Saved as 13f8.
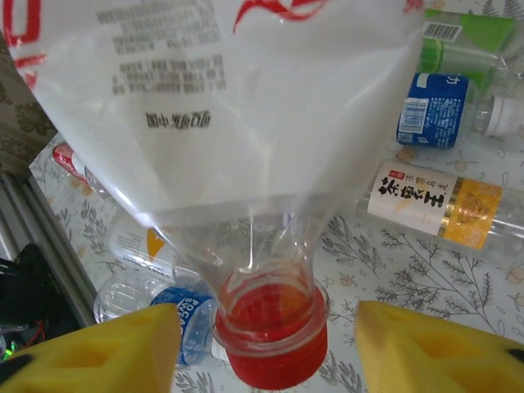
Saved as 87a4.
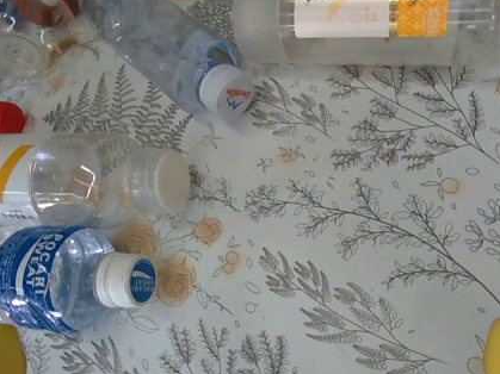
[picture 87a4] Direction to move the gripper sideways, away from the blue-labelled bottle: right.
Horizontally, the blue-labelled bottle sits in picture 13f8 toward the right.
